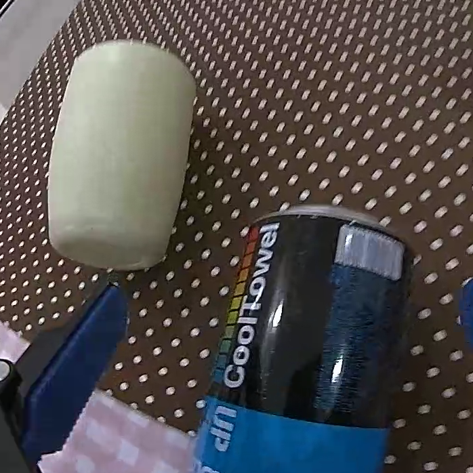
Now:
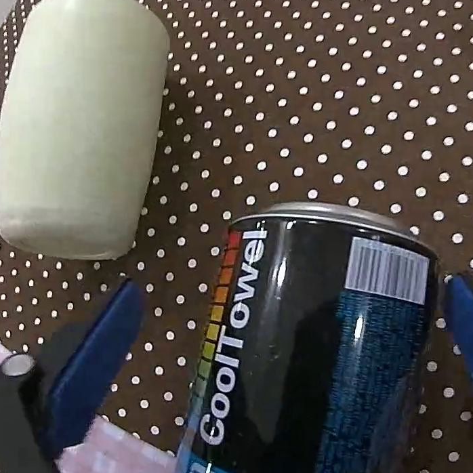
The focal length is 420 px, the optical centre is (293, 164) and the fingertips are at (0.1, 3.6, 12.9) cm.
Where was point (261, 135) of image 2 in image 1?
[274, 165]
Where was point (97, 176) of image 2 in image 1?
[139, 195]
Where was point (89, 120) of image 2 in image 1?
[132, 149]
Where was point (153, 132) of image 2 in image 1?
[183, 163]
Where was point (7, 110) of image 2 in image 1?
[60, 138]
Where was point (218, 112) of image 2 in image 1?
[237, 148]
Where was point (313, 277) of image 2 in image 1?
[312, 257]
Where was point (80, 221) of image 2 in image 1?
[126, 231]
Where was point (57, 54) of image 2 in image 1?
[103, 95]
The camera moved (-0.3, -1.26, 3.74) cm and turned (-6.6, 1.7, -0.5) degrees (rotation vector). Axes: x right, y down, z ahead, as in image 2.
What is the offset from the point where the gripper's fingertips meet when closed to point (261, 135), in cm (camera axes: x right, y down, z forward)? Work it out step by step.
In image 1: (274, 165)
Lens distortion: small
Without the rotation = (274, 165) rotated by (6.6, -1.7, 0.5) degrees = (262, 116)
Shift in y = 116 - 135 = -19 px
Pixels from centre = 116 - 164 = -48 px
Depth = (focal length × move down - pixels from centre × move ahead) / shift = (420 × (-1.26) - (-48) × 3.74) / (-19) = (-529.2 - (-179.52)) / (-19) = -349.68 / (-19) = 18.4 cm
Right of the camera = (x - centre x) × depth / focal length = (261 - 293) × 18.4 / 420 = -1.4 cm
Down from the camera = (y - centre y) × depth / focal length = (135 - 164) × 18.4 / 420 = -1.3 cm
From the fingertips = (right, down, depth) - fingertips = (-1.4, -1.3, 18.4) - (0.1, 3.6, 12.9) = (-1.5, -4.9, 5.5) cm
Between the fingers? no
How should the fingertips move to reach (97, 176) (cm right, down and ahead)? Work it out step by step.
In image 1: (139, 195)
Lens distortion: large, but it mostly cancels out here
Without the rotation = (139, 195) rotated by (6.6, -1.7, 0.5) degrees = (125, 145)
Shift in y = 145 - 176 = -31 px
Pixels from centre = 145 - 164 = -19 px
Depth = (focal length × move down - pixels from centre × move ahead) / shift = (420 × (-1.26) - (-19) × 3.74) / (-31) = (-529.2 - (-71.06)) / (-31) = -458.14 / (-31) = 14.8 cm
Right of the camera ≈ -7.5 cm
Down from the camera ≈ 0.4 cm
From the fingertips = (right, down, depth) - fingertips = (-7.5, 0.4, 14.8) - (0.1, 3.6, 12.9) = (-7.6, -3.2, 1.9) cm
Between the fingers? no
